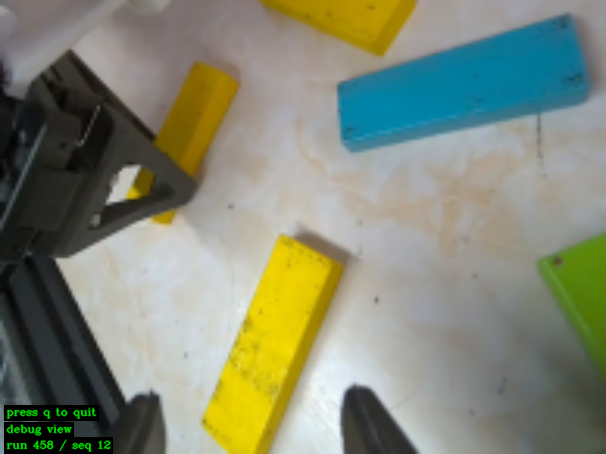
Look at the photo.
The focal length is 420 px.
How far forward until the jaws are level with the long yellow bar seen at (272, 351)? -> 2.8 inches in the pointing direction.
